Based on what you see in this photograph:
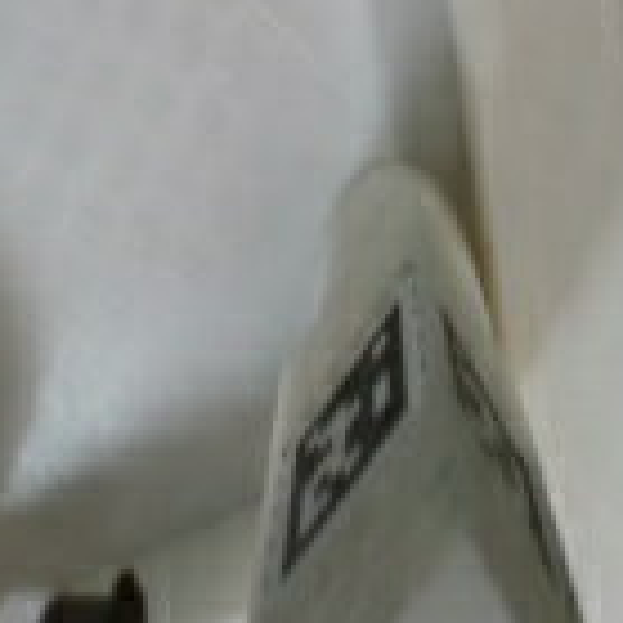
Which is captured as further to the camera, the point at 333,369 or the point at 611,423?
the point at 611,423

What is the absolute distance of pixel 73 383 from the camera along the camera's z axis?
0.159 m

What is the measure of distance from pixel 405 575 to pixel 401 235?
0.182ft

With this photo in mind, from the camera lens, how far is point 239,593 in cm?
14.1

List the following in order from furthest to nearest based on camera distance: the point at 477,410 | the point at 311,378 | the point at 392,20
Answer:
the point at 392,20 > the point at 311,378 > the point at 477,410

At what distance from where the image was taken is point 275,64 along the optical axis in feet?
0.471

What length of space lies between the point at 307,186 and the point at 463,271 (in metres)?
0.038

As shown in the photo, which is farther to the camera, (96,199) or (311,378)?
(96,199)

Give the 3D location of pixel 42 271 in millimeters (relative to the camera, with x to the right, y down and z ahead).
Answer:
(-55, -5, 155)

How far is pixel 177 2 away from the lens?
5.60 inches

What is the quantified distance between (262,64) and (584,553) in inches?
3.28

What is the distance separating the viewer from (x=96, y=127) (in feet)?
0.486

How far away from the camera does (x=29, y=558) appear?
0.168 m

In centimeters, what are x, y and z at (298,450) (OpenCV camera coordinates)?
(-0.2, 1.1, 9.9)

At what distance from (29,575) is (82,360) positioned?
1.29 inches

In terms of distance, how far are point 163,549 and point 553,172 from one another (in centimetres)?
9.7

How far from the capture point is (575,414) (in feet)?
0.416

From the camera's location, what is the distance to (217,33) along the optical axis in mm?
143

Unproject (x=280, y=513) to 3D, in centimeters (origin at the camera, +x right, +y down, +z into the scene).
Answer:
(-0.4, 1.5, 9.3)

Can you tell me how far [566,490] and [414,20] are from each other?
0.060 metres

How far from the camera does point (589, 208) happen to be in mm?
119

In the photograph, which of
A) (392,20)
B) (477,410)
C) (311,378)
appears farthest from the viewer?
(392,20)

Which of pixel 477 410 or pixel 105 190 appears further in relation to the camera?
pixel 105 190
